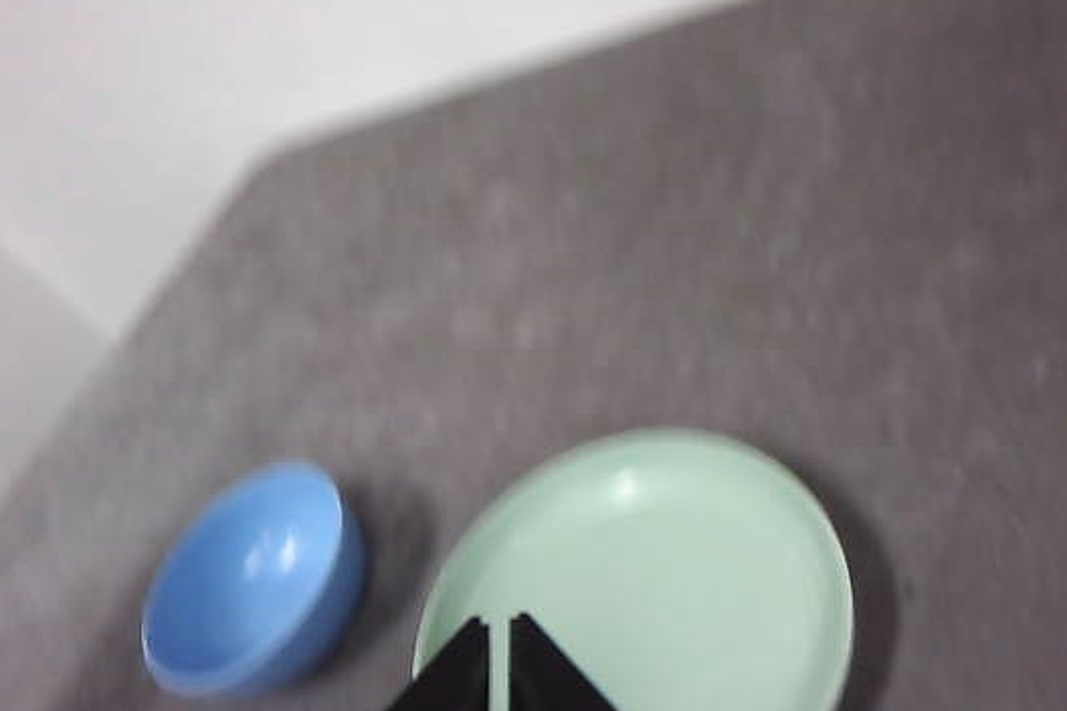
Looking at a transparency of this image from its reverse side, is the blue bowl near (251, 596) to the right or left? Right
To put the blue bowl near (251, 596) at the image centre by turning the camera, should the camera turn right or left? Left
